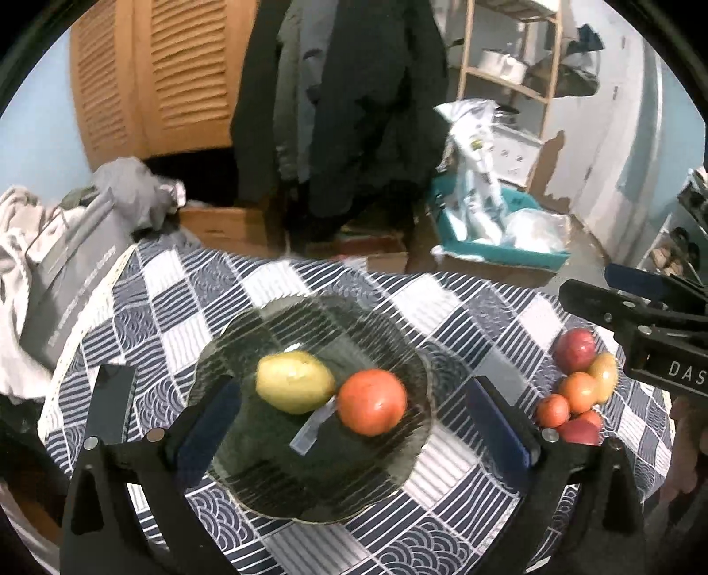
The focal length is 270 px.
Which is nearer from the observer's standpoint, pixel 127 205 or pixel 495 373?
pixel 495 373

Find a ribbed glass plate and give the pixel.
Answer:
(248, 336)

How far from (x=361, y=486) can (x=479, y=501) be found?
12.5 cm

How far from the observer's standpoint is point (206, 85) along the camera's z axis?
0.438m

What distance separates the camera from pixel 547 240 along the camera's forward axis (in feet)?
1.773

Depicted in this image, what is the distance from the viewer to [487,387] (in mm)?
93

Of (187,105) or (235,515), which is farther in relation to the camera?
(187,105)

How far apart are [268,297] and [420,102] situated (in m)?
0.488

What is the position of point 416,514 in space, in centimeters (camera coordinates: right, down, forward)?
(6.2, 20.9, 19.5)

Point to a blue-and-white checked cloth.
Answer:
(283, 544)

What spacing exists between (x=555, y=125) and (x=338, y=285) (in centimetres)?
176.0

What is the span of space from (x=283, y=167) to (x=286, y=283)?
0.326 meters

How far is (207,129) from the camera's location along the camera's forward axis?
1.751 feet

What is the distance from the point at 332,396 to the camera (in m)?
0.285

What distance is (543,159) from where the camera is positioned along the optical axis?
4.088 feet

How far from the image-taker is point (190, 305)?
0.345m

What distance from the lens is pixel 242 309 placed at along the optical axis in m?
0.338

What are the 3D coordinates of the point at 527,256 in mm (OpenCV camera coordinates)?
(394, -94, 516)

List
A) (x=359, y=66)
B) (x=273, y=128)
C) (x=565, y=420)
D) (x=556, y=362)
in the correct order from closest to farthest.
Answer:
(x=565, y=420)
(x=556, y=362)
(x=359, y=66)
(x=273, y=128)
